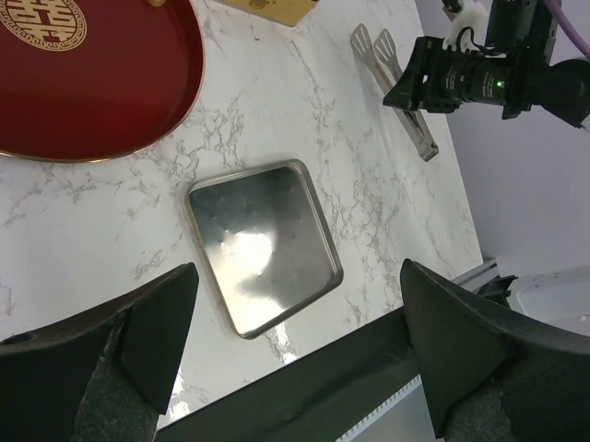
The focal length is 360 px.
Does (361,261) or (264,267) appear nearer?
(264,267)

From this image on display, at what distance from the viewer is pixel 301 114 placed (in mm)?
533

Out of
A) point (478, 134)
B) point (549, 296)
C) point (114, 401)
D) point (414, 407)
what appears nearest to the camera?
point (114, 401)

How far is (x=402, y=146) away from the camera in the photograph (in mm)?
690

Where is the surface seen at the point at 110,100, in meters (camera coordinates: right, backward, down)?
(-0.190, -0.357, -0.121)

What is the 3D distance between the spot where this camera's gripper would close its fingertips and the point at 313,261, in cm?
34.7

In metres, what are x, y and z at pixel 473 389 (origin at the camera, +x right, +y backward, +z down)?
(0.041, -0.085, 0.040)

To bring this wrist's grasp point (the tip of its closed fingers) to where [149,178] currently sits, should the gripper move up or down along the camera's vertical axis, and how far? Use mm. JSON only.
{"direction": "up", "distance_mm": 64}

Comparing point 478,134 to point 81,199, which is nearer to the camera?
point 81,199

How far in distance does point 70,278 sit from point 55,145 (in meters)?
0.120

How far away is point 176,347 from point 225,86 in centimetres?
39.9

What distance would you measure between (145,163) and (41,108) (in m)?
0.097

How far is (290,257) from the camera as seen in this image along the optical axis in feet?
1.543

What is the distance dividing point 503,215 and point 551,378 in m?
0.880

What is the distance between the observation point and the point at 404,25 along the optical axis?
2.597ft

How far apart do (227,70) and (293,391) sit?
0.410 m

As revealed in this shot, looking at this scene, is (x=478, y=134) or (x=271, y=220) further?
(x=478, y=134)

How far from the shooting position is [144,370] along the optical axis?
0.100 meters

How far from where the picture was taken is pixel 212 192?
415 millimetres

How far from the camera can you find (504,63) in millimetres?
421

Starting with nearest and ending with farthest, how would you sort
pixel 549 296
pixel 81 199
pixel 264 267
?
1. pixel 81 199
2. pixel 264 267
3. pixel 549 296

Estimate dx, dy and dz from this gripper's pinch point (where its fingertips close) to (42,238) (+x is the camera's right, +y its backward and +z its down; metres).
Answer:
(-0.218, -0.156, -0.004)

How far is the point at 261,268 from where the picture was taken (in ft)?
1.440

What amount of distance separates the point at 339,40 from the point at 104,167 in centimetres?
46.5

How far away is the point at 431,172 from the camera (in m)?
0.743

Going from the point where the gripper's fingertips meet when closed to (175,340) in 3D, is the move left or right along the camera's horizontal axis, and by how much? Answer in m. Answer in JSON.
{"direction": "left", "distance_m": 0.041}

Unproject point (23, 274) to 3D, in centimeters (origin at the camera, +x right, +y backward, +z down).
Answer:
(-22.7, -29.2, 4.3)
